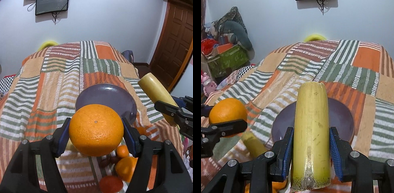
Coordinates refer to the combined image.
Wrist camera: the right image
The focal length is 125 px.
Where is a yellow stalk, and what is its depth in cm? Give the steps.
Pixel: (311, 134)
Opposite edges: (293, 136), (329, 137)
Apparent span = √((329 − 293)² + (137 − 136)²) = 36 px
Physical span ≈ 3.0 cm
Depth = focal length × physical span / apparent span = 125 × 3.0 / 36 = 10.4 cm
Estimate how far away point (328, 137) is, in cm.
10.3
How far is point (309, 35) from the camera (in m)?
1.214
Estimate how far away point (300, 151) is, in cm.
9.1
